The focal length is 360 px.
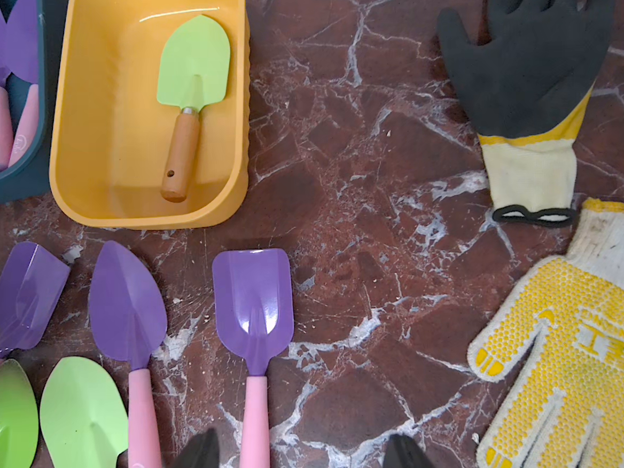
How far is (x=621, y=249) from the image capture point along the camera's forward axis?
11.68 inches

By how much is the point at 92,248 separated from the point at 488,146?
1.254ft

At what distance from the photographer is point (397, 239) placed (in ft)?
1.063

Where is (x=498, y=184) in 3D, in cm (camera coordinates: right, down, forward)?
(15.8, -3.9, 31.4)

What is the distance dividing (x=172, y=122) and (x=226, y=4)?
5.02 inches

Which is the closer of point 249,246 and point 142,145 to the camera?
point 249,246

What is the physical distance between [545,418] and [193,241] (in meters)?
0.325

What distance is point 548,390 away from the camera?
0.284 m

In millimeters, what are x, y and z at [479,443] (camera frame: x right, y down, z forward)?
(132, 155, 286)

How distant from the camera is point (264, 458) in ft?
0.905

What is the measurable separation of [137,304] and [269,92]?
0.230 meters

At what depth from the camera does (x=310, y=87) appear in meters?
0.361

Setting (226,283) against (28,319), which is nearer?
(226,283)

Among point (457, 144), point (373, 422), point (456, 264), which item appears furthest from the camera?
point (457, 144)

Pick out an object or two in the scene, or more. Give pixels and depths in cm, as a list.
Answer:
- black glove (525,42): 31.6 cm
- square purple shovel (253,309): 31.2 cm
- yellow dotted glove (587,381): 28.3 cm
- loose shovels (125,309): 32.4 cm

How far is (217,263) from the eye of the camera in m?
0.307

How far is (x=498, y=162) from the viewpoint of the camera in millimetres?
321

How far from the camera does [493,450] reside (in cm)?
28.0
